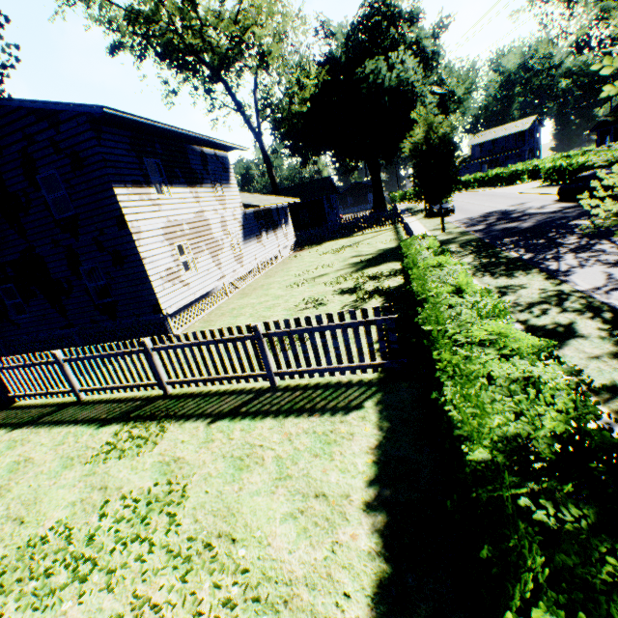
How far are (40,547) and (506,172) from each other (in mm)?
56192

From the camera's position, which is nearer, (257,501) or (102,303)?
(257,501)

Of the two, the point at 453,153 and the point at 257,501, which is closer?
the point at 257,501

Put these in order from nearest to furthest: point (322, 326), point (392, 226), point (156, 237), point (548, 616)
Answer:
point (548, 616)
point (322, 326)
point (156, 237)
point (392, 226)

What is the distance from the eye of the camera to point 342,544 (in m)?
3.67

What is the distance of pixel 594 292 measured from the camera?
26.9 ft

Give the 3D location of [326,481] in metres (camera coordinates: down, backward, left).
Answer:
(2.53, -4.54, -0.26)

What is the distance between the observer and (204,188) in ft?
53.8

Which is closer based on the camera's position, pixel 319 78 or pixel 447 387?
pixel 447 387

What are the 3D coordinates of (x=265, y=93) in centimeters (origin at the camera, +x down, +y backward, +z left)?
(-2252, -3225, 459)

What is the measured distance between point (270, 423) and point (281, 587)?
2.87 meters

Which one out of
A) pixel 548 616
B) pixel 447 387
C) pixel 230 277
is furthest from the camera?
pixel 230 277

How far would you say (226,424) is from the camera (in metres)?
6.41

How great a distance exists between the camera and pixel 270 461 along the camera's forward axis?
5.17m

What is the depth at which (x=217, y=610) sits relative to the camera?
10.9 ft

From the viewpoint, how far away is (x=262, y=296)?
16.0 m

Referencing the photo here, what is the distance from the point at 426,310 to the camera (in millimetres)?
5613

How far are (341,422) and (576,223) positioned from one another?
17.1 metres

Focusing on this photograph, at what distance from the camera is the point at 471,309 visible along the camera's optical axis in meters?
4.65

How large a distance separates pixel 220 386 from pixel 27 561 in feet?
14.0

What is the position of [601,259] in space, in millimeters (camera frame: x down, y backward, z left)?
(-1642, -10203, -9645)

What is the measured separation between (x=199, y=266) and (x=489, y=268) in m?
12.6

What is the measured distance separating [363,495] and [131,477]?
420 centimetres
